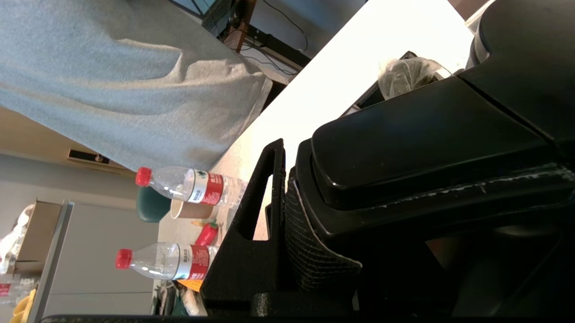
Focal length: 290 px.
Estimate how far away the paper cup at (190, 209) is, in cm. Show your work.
True size ≈ 11.1 cm
Edge pixels: (170, 209), (217, 211)
Size in the image = √((217 − 170)² + (211 − 209)²) = 47 px
Depth = focal length × true size ÷ size in the image = 290 × 11.1 ÷ 47 = 68.5 cm
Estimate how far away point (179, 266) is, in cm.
51.0
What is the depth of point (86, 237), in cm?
174.7
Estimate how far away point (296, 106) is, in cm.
53.0
